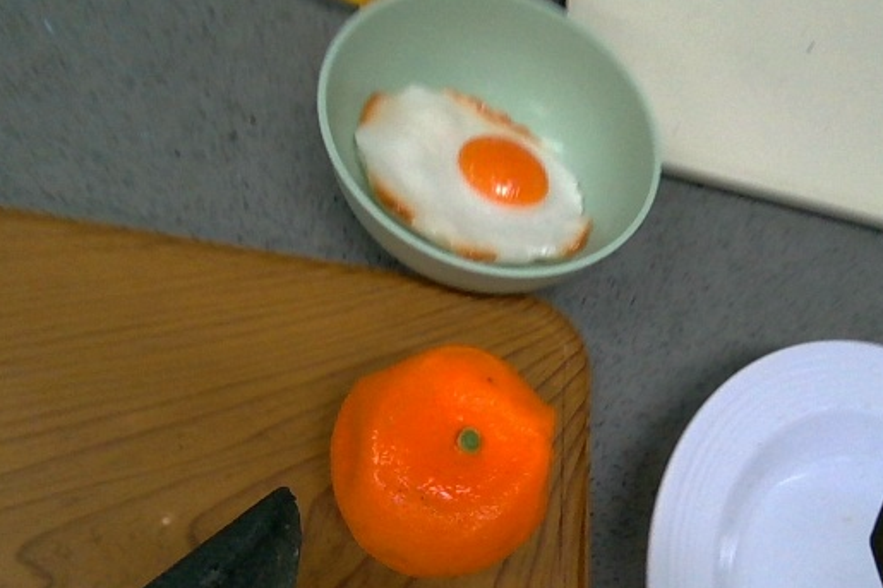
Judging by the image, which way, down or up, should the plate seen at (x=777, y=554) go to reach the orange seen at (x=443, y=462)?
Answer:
Up
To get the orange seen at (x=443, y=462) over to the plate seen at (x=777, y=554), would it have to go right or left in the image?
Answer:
Right
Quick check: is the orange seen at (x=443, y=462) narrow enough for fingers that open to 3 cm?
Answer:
No
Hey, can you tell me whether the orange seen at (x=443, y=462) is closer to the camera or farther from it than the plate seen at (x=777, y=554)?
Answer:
Closer
